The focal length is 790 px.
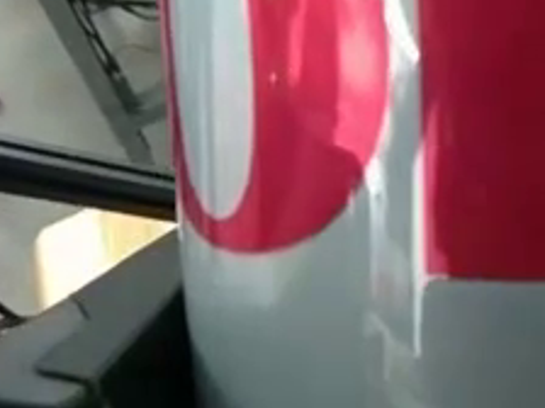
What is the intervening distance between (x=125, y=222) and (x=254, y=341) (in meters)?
0.565

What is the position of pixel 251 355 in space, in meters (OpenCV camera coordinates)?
(-0.001, 0.012, 0.068)

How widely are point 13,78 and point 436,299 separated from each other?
303.9cm

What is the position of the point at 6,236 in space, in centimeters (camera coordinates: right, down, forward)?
(-62.6, 7.1, 207.6)

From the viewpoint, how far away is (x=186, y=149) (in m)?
0.069

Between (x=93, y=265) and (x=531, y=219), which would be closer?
(x=531, y=219)

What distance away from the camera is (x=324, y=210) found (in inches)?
2.36

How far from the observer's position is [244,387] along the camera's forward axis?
0.070 m

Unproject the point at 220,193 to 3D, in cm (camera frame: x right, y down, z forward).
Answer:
(-0.4, -0.1, 6.6)

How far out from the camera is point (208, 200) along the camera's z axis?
0.222 feet

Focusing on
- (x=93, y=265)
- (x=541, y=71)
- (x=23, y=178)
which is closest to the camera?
(x=541, y=71)

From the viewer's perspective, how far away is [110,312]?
7.7 centimetres

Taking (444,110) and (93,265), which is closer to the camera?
(444,110)

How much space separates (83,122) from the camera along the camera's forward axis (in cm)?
254.6

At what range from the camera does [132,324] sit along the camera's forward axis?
75 millimetres

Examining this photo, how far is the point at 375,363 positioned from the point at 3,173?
361mm

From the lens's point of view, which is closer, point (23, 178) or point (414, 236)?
point (414, 236)

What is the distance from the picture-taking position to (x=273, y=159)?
0.062 metres

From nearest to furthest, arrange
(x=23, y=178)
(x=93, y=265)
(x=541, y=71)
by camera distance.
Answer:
(x=541, y=71)
(x=23, y=178)
(x=93, y=265)

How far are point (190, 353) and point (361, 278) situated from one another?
2.9cm

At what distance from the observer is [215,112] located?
6.5 centimetres

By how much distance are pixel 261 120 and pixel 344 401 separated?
2.3cm
